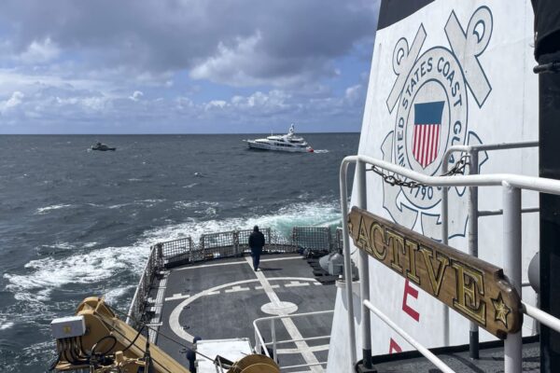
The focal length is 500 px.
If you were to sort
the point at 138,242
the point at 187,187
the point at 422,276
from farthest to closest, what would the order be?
the point at 187,187
the point at 138,242
the point at 422,276

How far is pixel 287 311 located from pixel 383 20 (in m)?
10.8

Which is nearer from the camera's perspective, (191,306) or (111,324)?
(111,324)

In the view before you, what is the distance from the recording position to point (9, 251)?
38.4 meters

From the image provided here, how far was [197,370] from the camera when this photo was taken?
10.1m

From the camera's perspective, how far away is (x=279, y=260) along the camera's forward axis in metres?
23.1

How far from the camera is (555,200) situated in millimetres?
2354

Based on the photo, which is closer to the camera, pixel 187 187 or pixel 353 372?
pixel 353 372

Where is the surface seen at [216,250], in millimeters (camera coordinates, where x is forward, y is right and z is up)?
(24062, -3090, -3090)

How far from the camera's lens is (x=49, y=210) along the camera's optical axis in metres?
58.5

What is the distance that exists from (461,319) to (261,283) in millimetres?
14695

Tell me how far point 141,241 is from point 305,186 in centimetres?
3846

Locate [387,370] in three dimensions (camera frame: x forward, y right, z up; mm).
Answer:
(3879, 840, -1436)

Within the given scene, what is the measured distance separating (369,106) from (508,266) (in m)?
7.27

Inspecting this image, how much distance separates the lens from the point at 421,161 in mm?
7098

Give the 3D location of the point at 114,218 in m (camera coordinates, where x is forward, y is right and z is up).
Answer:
(51.03, -16.98, -3.30)

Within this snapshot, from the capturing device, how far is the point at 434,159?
6727mm

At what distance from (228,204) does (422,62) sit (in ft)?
177

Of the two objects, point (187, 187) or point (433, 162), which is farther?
point (187, 187)

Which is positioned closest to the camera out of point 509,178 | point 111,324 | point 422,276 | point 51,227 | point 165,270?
point 509,178

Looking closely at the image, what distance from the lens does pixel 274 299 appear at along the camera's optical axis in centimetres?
1802

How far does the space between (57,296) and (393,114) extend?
969 inches

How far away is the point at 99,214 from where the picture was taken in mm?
54562
